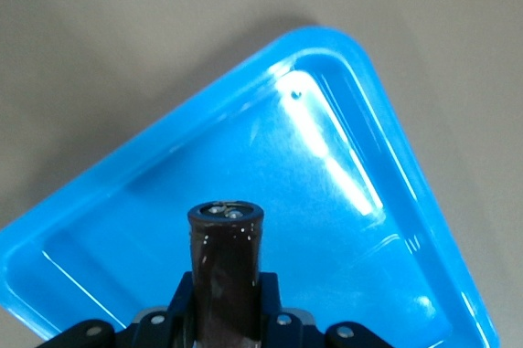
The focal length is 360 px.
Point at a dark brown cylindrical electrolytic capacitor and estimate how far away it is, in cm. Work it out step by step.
Location: (225, 226)
Edge pixels: (194, 285), (257, 285)
Size in pixels = 257 − 194 = 63 px
Real size ≈ 2.4 cm
Distance = focal length × real size ÷ size in pixels = 360 × 2.4 ÷ 63 = 13.7 cm
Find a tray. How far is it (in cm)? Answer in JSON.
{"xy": [296, 135], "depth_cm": 22.9}
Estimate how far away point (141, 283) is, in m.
0.254
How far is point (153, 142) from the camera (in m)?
0.186
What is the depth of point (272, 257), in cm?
26.2
